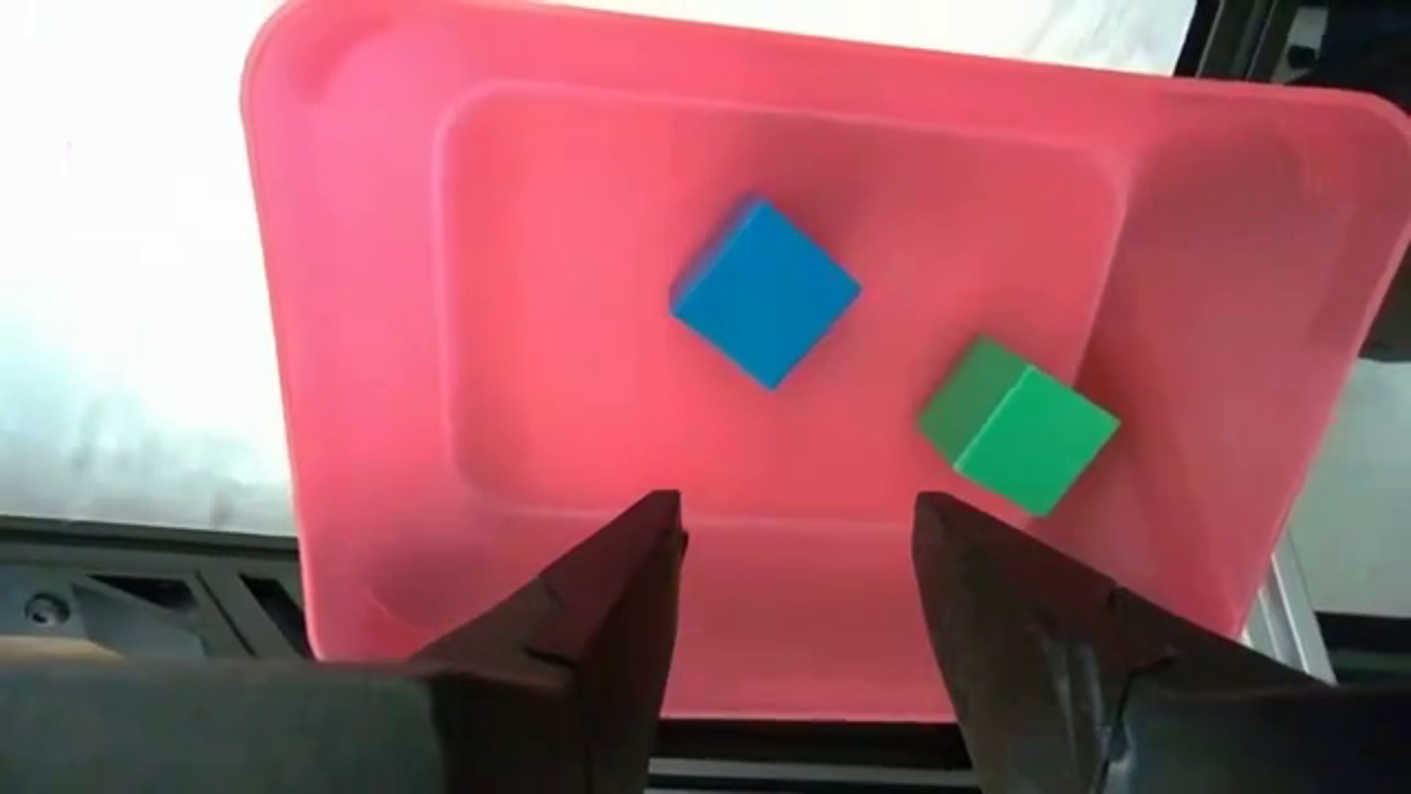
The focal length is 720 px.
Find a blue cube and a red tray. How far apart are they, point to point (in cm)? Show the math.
Blue cube: at (766, 292), depth ≈ 15.6 cm
Red tray: at (353, 331), depth ≈ 13.8 cm
Difference across the image ≈ 8.2 cm
Depth difference = 15.6 - 13.8 = 1.8 cm
Distance = sqrt(difference across the image^2 + depth difference^2) = sqrt(8.2^2 + 1.8^2) = 8.4 cm
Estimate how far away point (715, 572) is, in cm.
20.1
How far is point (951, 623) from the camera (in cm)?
9.0
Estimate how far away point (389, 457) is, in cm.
15.9
